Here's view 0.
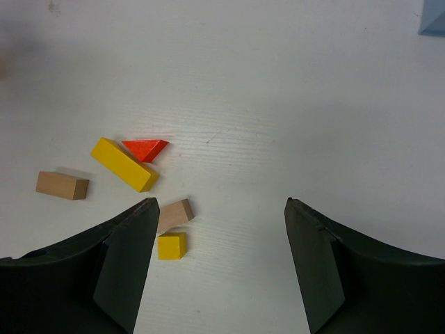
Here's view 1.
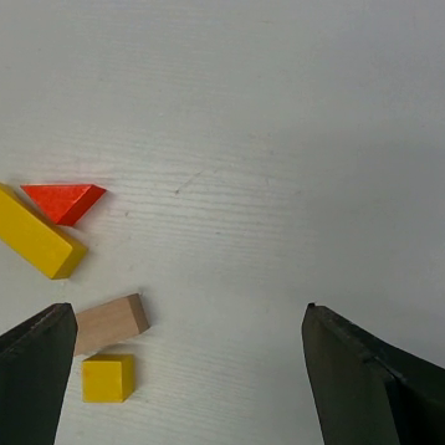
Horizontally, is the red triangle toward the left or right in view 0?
Left
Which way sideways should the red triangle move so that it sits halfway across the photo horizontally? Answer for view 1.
Right
